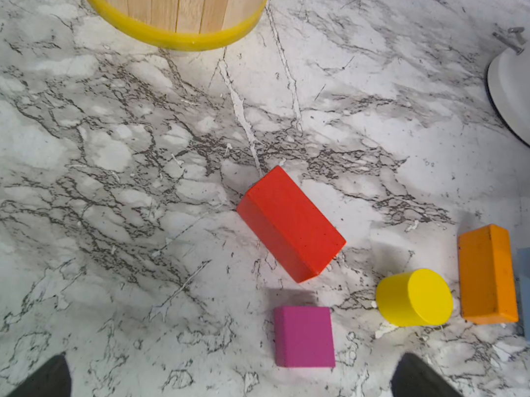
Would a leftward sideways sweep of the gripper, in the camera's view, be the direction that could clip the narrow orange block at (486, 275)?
no
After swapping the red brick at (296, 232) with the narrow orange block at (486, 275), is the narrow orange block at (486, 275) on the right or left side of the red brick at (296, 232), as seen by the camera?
left
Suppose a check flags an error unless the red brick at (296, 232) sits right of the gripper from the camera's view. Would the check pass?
yes
